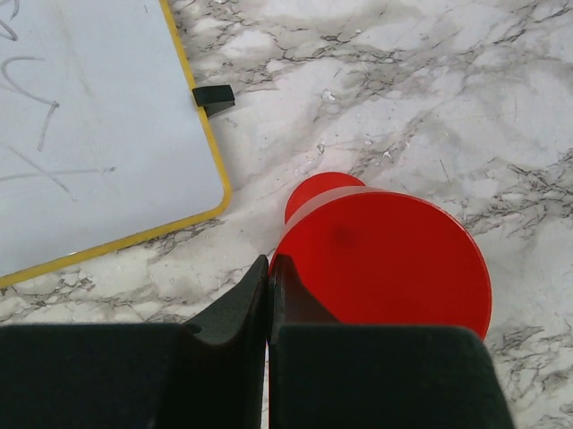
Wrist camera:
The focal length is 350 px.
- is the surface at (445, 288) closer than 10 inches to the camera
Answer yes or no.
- Yes
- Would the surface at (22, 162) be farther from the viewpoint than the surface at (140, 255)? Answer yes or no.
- No
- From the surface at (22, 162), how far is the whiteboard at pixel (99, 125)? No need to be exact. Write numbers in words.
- Two inches
